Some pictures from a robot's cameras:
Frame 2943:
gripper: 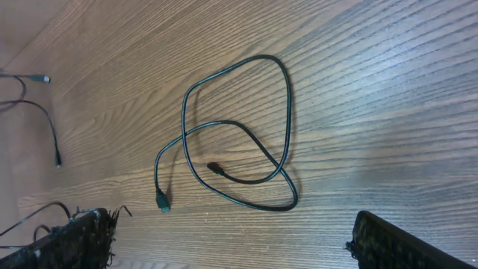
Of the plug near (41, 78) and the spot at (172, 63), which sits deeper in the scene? The plug near (41, 78)
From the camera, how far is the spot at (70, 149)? 53.6 centimeters
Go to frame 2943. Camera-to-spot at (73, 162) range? 53.4 centimeters
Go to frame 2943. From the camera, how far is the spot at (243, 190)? 31.9 centimeters
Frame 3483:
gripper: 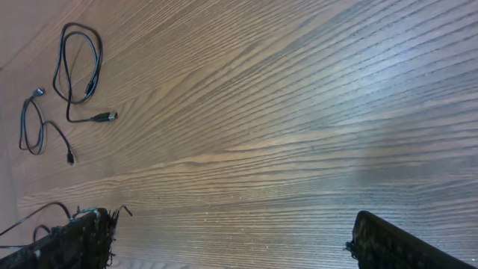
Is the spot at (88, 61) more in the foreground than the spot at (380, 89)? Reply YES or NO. NO
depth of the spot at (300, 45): 27.1 centimeters
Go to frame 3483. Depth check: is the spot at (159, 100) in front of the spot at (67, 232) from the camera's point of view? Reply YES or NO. NO
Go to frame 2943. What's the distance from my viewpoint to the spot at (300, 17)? 26.9 centimeters
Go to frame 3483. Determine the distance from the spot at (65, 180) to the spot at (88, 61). 28.1 centimeters
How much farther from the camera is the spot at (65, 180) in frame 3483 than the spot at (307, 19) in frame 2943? 28.9 centimeters
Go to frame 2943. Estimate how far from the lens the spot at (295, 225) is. 28.7 centimeters
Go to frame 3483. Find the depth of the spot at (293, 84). 27.8 centimeters
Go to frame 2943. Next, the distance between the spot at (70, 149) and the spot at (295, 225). 51.1 centimeters
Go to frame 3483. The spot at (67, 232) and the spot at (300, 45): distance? 26.6 centimeters
